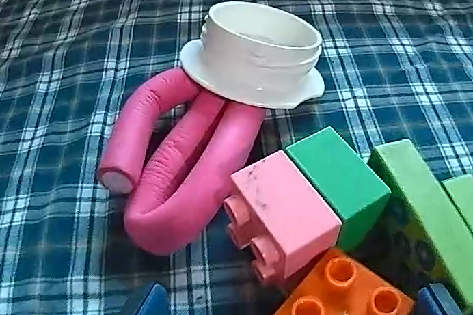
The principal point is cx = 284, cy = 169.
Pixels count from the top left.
Along the camera axes (x forward, y right, z up), how far is the small white cup from the camera in each direction? Give signed values in inches. [6.1, -0.5, 1.8]
